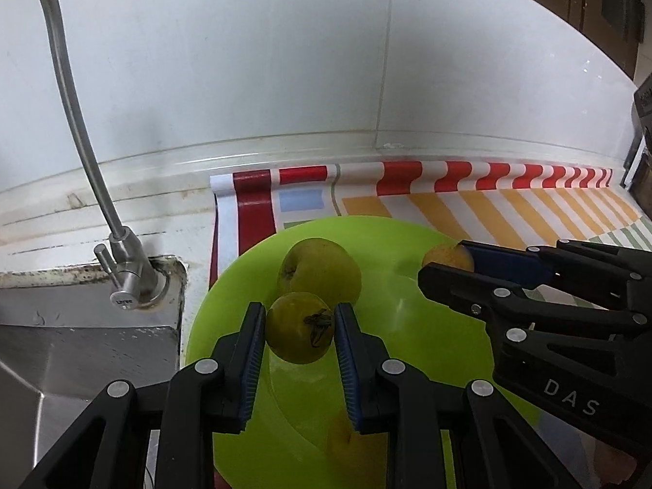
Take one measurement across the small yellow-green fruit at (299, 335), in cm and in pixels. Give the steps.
Real span ≈ 2.9 cm
Edges: (299, 291), (299, 364)
Span in the image = 364 - 291 = 73 px
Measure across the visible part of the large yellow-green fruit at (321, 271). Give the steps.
Real span ≈ 4.7 cm
Edges: (283, 261), (361, 283)
Span in the image = √((361 - 283)² + (283 - 261)²) = 81 px
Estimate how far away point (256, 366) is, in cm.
9.1
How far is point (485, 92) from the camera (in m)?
0.25
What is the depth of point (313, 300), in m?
0.12
